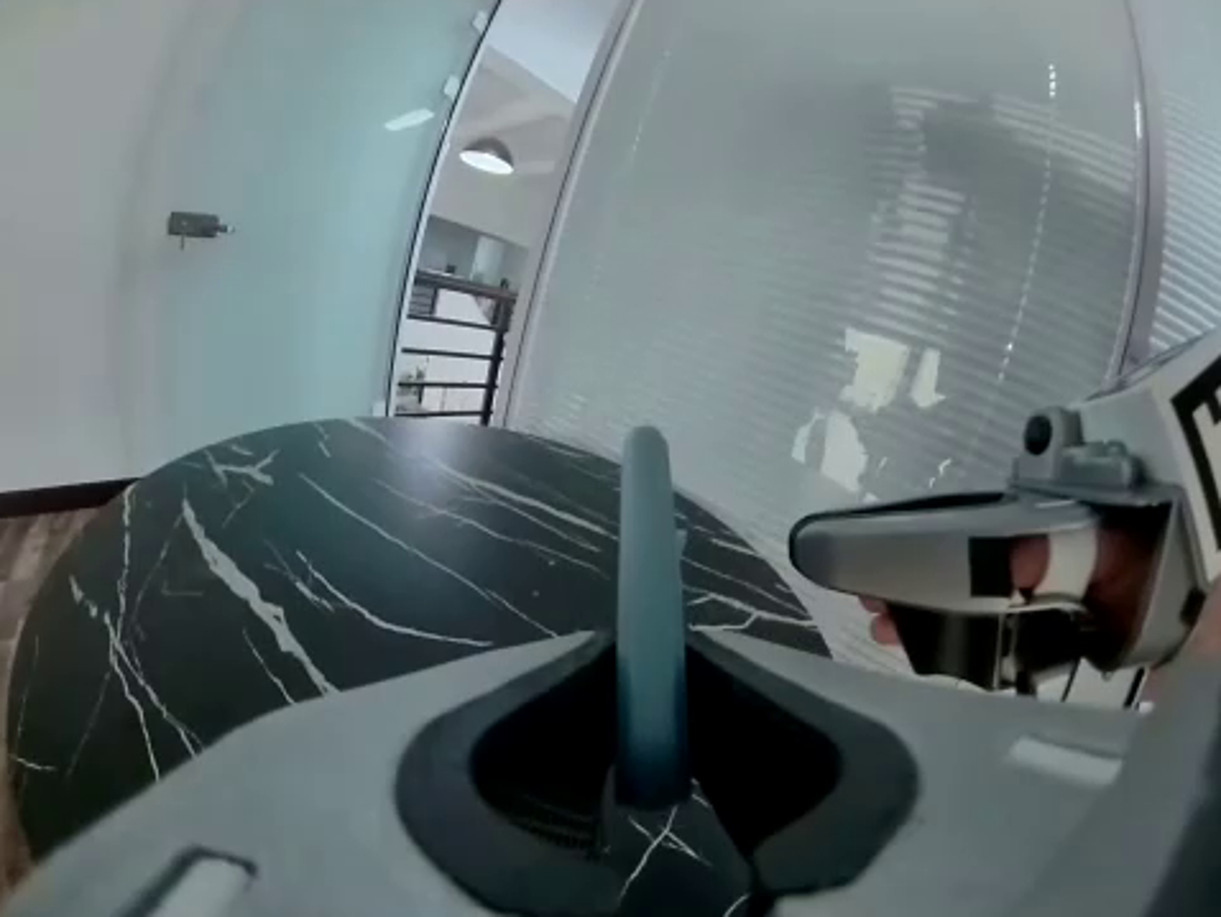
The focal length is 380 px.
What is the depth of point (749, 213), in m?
0.59
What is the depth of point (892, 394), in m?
0.50
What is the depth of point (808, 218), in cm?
53.5
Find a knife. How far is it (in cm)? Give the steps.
Position in the image: (647, 570)
Endpoints: (616, 618), (683, 618)
Apparent size = 683 - 616 = 67 px
Physical size ≈ 1.8 cm
Depth = focal length · physical size / apparent size = 380 · 1.8 / 67 = 10.2 cm
